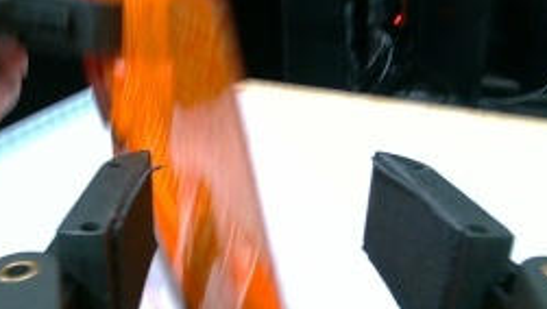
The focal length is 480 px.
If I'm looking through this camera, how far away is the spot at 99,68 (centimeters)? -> 19.3 cm
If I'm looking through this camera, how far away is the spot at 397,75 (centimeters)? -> 211.6 cm
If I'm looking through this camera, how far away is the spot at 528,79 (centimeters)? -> 193.4 cm
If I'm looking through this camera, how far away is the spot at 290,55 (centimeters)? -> 164.1 cm
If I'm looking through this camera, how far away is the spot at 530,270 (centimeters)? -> 7.4 cm
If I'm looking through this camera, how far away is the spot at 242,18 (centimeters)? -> 163.3 cm
